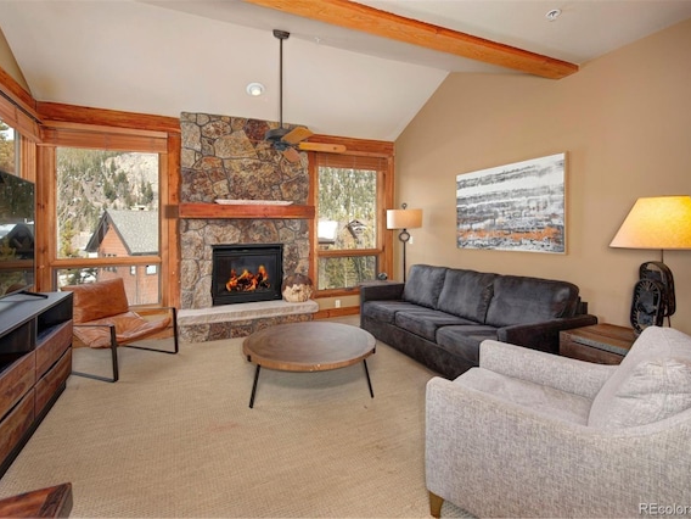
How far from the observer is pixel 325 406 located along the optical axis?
2.68 m

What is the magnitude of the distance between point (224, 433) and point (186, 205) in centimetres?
281

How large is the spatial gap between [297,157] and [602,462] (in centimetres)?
414

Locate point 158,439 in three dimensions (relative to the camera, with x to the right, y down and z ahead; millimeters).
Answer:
(-1169, 1121, 2216)

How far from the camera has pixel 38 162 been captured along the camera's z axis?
3.70 meters

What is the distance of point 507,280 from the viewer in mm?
3470

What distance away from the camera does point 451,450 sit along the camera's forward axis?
155cm

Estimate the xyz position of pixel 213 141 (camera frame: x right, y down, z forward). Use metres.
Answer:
(-1.64, -1.45, 4.42)

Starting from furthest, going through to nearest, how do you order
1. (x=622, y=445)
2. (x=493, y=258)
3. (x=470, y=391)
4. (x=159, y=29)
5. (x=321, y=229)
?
(x=321, y=229) > (x=493, y=258) > (x=159, y=29) > (x=470, y=391) > (x=622, y=445)

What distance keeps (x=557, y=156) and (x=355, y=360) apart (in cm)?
262

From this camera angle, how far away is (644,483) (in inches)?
46.1

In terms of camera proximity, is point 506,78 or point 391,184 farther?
point 391,184

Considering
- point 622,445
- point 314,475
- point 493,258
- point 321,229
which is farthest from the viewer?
point 321,229

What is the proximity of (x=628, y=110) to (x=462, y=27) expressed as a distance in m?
1.46

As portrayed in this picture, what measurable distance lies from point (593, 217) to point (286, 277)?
3446 mm

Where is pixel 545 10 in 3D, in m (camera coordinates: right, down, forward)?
(1.36, -1.69, 2.54)

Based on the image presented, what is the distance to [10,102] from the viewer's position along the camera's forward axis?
2.98 meters

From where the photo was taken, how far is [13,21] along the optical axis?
2951 mm

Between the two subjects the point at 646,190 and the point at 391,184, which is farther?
the point at 391,184

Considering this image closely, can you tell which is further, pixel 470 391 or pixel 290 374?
pixel 290 374

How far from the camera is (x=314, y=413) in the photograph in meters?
2.57

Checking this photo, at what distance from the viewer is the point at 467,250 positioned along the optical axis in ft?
14.5

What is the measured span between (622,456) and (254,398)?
2.24 m
